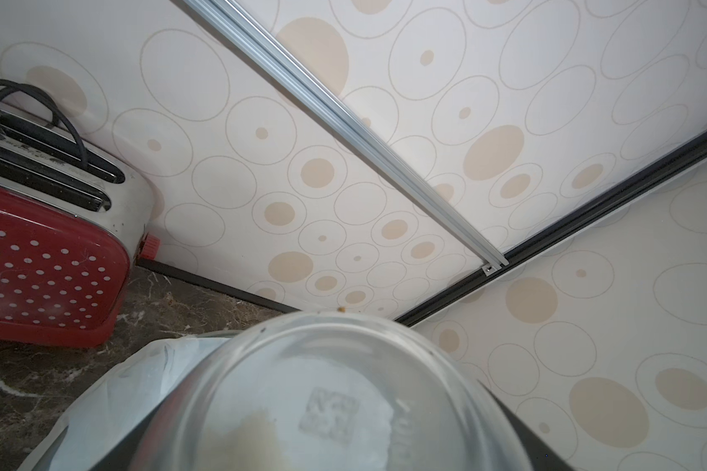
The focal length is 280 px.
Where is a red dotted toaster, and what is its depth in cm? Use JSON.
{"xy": [37, 226], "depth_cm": 27.6}
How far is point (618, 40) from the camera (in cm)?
40.1
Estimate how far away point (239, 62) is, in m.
0.36
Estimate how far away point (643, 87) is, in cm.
45.8
